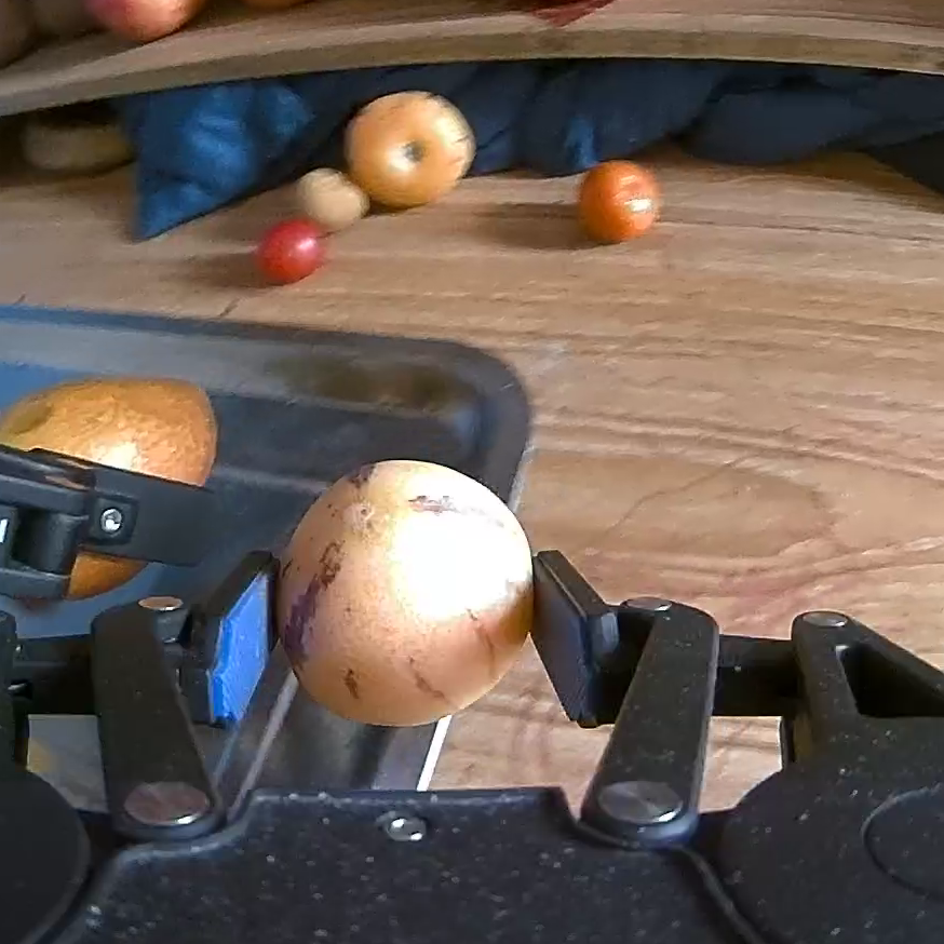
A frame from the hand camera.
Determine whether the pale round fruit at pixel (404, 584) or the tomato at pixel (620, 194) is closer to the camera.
The pale round fruit.
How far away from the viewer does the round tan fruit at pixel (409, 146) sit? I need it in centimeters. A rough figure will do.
31 cm.
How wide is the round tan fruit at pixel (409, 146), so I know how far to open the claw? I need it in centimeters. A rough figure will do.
5 cm.
